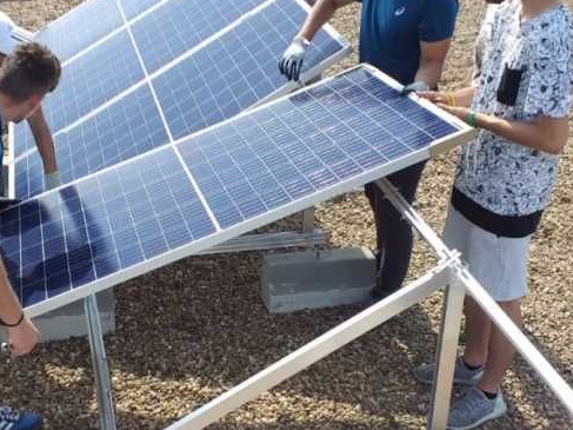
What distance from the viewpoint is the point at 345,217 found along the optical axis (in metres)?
6.79

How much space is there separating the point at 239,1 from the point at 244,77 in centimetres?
105

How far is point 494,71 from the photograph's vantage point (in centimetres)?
407

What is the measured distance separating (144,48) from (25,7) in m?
6.23

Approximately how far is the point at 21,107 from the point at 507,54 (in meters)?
2.11

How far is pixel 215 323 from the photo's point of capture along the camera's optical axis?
18.1 feet

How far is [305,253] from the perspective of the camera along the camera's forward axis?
5.65 m

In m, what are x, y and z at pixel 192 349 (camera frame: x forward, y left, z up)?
(5.25, 0.54, -0.77)

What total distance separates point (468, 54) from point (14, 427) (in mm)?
7069

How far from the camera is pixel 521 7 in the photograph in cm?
391

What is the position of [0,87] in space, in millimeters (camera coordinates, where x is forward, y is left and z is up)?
(4064, 1263, 562)

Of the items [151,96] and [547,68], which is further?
[151,96]

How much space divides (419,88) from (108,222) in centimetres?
152

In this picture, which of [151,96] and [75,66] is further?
[75,66]

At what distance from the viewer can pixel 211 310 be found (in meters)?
5.64

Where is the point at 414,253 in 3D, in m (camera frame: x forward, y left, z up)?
(6.46, -0.88, -0.27)

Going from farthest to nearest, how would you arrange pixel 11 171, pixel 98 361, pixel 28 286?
pixel 11 171 > pixel 98 361 > pixel 28 286

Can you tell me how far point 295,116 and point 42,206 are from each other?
1.28 m

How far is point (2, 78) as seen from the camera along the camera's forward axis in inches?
160

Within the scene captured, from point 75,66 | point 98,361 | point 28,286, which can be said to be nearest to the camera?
point 28,286

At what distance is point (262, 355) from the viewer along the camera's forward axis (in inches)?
205

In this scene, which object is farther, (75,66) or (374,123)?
(75,66)

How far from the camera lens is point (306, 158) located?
12.9 ft
